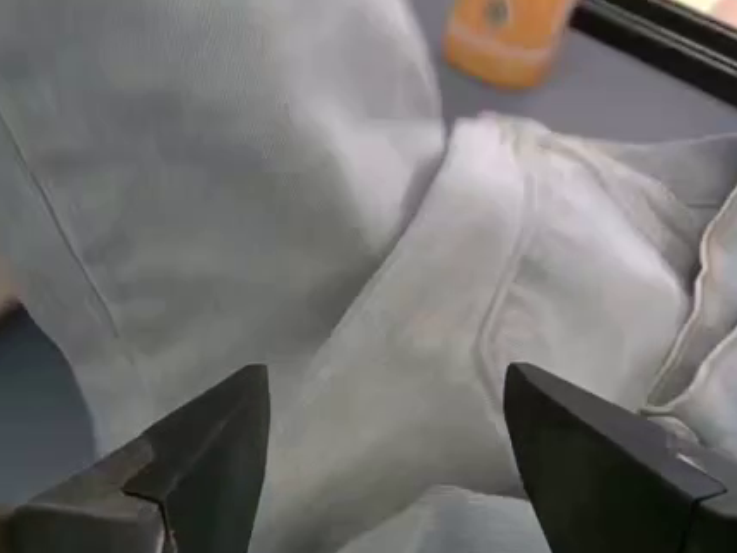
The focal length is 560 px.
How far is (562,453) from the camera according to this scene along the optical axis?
86 millimetres

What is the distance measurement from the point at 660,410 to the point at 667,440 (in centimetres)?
17.3

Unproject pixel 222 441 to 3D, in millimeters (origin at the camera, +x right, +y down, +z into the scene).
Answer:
(-20, 23, 75)

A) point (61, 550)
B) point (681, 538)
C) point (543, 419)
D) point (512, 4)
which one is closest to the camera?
point (61, 550)

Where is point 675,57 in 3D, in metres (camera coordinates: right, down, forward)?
(0.226, -0.161, 0.427)

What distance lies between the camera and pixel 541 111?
1.274ft

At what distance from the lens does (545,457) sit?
9.1 cm

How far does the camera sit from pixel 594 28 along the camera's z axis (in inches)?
17.78

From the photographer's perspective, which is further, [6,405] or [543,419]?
[6,405]

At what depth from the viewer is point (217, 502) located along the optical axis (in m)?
0.07

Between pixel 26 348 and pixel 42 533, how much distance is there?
0.788 ft

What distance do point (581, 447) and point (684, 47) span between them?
0.45 meters

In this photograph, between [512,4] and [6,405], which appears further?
[512,4]

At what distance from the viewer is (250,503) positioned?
9.1 cm

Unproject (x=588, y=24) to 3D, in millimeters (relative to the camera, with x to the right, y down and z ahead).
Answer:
(172, -198, 453)

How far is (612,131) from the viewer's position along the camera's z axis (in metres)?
0.38

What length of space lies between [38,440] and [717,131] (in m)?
0.45

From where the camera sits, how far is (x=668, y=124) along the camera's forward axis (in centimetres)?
39.5

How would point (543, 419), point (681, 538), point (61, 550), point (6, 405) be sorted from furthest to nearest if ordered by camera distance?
1. point (6, 405)
2. point (543, 419)
3. point (681, 538)
4. point (61, 550)

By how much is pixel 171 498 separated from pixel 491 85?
389mm

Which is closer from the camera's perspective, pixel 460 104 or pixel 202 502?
pixel 202 502

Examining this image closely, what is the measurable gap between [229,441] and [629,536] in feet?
0.18

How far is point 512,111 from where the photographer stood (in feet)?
1.26
